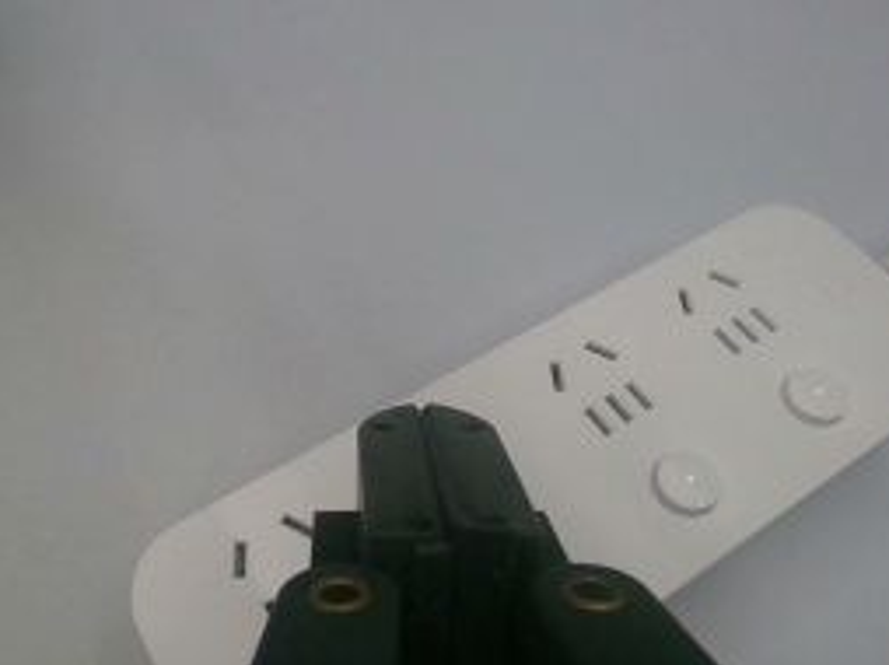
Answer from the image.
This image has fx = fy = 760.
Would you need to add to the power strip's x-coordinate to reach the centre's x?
no

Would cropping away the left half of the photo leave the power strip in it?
yes

